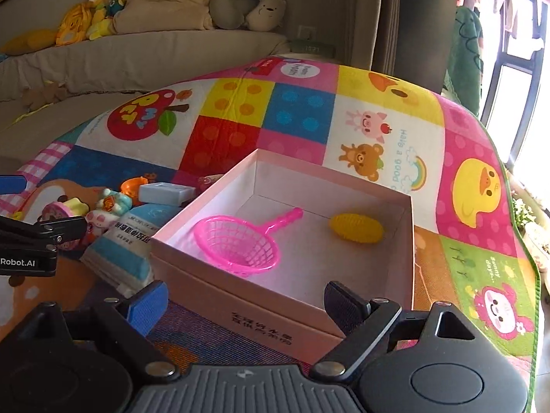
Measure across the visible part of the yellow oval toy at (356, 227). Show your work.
Physical span ≈ 3.2 cm
Endpoints: (353, 241), (359, 214)
Span in the image = √((359 − 353)² + (241 − 214)²) = 28 px
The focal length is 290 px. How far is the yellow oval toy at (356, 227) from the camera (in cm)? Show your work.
Distance from the camera = focal length × physical span ÷ span in the image = 290 × 3.2 ÷ 28 = 33.1 cm
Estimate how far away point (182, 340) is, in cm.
21.2
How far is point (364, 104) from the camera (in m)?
0.41
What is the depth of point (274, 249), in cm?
28.3
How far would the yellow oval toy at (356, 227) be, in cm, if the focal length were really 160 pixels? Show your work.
Distance from the camera = focal length × physical span ÷ span in the image = 160 × 3.2 ÷ 28 = 18.3 cm
